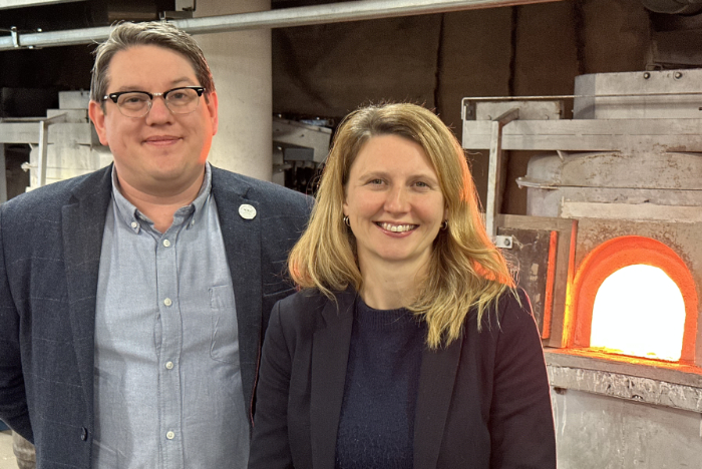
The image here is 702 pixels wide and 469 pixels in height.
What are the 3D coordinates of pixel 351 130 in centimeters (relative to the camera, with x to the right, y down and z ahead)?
(0, -24, 162)

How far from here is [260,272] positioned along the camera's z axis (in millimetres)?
1896

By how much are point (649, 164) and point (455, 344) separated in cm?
178

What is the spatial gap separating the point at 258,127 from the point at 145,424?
2.27m

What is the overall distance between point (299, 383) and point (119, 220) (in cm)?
70

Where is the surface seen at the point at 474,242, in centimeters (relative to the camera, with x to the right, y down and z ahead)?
(29, 2, 163)

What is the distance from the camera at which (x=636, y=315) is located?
10.2ft

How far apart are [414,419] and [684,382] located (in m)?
1.85

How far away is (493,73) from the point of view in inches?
149

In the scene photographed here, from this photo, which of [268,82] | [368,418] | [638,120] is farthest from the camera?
[268,82]

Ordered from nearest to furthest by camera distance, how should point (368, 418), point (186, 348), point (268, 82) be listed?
point (368, 418)
point (186, 348)
point (268, 82)

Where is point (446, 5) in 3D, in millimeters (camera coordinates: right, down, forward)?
(369, -883, 2693)

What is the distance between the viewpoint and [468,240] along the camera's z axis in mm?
1617

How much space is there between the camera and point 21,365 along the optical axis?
1.97 metres

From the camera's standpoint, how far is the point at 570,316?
3148 millimetres

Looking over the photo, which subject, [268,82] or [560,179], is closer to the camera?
[560,179]

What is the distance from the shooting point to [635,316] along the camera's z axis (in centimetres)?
312

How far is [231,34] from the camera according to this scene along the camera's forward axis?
3.65 meters

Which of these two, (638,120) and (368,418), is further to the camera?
(638,120)

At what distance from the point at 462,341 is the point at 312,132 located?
9.41 feet

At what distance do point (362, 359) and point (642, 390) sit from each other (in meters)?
1.87

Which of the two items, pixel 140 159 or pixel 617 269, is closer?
pixel 140 159

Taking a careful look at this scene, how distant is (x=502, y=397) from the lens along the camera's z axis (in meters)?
1.47
